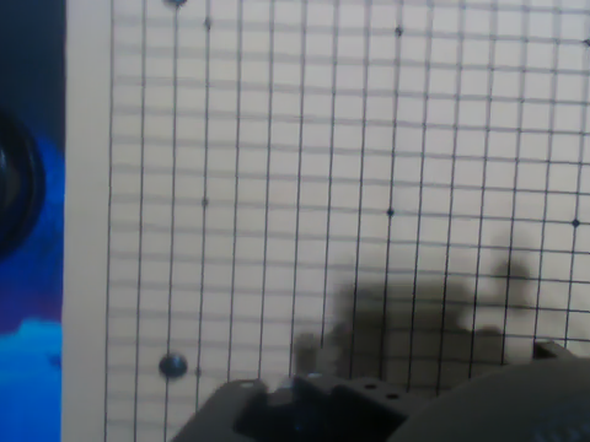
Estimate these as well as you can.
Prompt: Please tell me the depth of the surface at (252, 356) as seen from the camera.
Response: Maybe 436 mm.

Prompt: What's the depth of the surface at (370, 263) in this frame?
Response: Roughly 422 mm.

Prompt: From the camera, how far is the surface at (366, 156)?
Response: The camera is 417 mm from the surface at (366, 156).

